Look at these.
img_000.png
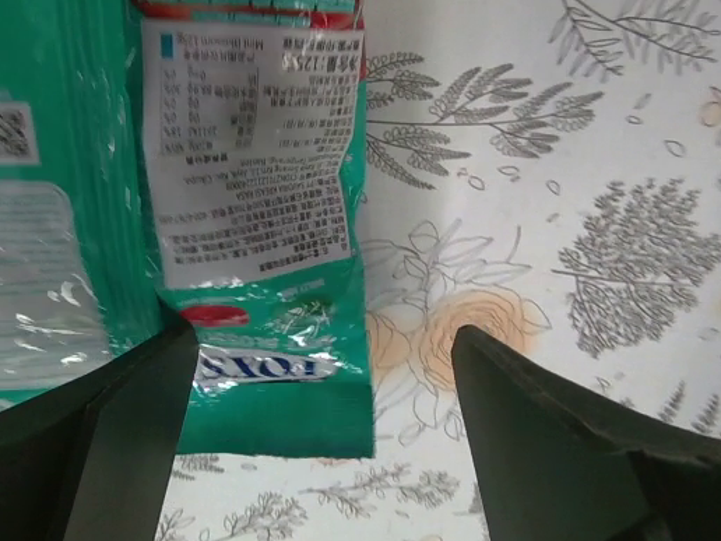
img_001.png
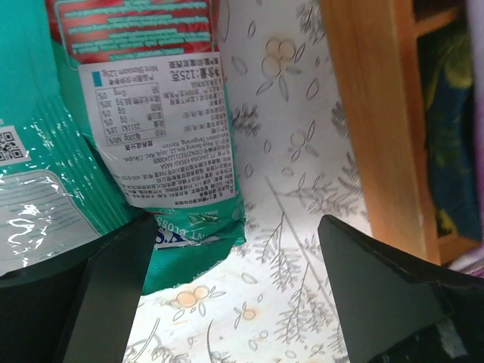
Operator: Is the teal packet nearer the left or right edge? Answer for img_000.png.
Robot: left
